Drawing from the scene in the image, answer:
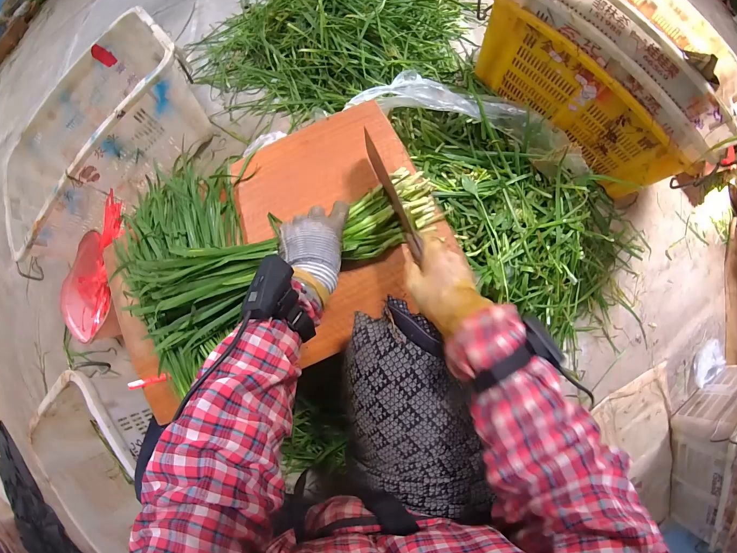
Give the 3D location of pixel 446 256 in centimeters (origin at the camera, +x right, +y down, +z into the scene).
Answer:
(8.6, -2.1, 35.9)

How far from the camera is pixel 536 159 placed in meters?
0.582

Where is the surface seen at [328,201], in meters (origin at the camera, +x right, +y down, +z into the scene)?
(-0.062, -0.112, 0.491)

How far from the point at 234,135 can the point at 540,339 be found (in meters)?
0.890

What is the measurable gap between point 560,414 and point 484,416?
0.073 metres

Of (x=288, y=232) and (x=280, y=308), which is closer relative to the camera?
(x=280, y=308)

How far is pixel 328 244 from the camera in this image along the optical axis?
1.348 ft

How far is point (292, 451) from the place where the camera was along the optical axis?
0.704 meters

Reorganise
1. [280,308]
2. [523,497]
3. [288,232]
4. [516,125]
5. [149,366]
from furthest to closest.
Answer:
[516,125]
[149,366]
[288,232]
[280,308]
[523,497]

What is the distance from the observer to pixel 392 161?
0.502 meters

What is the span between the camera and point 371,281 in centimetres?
48.1

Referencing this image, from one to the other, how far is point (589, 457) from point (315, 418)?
565mm

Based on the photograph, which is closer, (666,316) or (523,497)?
(523,497)

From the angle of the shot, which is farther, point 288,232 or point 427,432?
point 288,232

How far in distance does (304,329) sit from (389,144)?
0.324 metres

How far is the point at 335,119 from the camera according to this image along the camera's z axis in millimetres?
503

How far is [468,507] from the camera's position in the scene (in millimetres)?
308

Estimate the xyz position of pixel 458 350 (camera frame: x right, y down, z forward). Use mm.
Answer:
(83, 69, 297)

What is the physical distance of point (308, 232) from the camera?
1.341 feet

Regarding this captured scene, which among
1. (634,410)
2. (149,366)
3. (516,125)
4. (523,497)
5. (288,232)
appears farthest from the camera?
(634,410)

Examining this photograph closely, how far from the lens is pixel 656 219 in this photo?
0.767 m

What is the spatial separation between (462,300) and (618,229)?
2.619ft

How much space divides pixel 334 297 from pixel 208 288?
18.2cm
